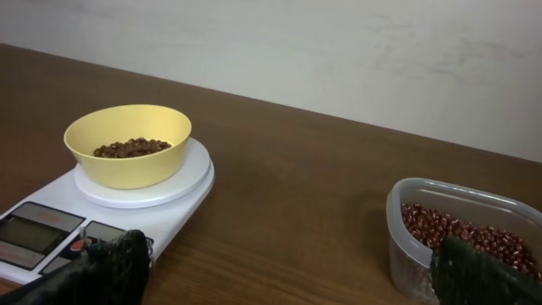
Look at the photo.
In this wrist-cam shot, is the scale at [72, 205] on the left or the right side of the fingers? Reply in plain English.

My answer: left.

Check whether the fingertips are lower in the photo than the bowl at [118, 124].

Yes.

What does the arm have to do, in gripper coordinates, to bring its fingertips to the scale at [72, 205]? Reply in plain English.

Move the gripper 22.1 cm left, 11.2 cm down and 16.8 cm forward.

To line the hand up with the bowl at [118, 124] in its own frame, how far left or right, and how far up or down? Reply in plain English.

In the gripper's frame, pointing the fingers straight at the bowl at [118, 124] calls for a shift of 21.3 cm left and 6.3 cm down.

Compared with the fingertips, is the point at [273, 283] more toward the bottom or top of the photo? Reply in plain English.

The point at [273, 283] is closer to the bottom edge than the fingertips.

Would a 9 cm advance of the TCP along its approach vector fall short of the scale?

yes

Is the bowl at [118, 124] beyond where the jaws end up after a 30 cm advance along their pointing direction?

no

